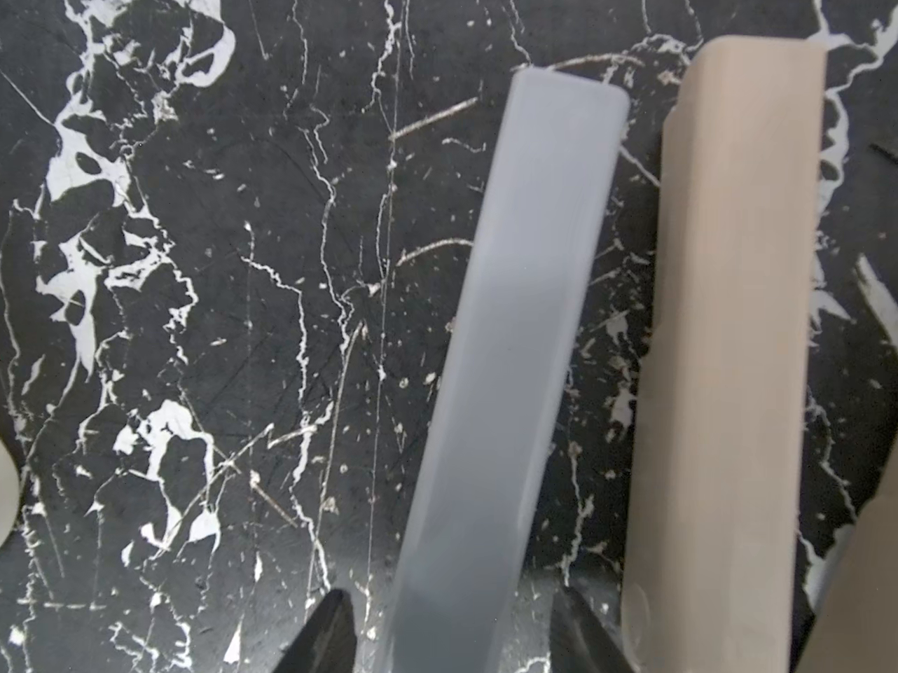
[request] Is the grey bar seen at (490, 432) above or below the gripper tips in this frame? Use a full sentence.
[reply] In the frame, the grey bar seen at (490, 432) is above the gripper tips.
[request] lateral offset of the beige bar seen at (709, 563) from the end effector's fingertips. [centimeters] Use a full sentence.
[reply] Lining my fingers up with the beige bar seen at (709, 563) takes a sideways move of 5.2 cm right.
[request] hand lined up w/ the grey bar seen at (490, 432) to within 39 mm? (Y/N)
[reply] Y
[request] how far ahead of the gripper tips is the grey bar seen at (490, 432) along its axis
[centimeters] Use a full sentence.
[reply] Counting only the direction the gripper points, the grey bar seen at (490, 432) is ahead of the jaw tips by 2.0 cm.
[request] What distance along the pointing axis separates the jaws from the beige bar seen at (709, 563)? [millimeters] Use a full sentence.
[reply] The forward distance from the fingertips along the gripper's pointing direction to the beige bar seen at (709, 563) is 7 mm.
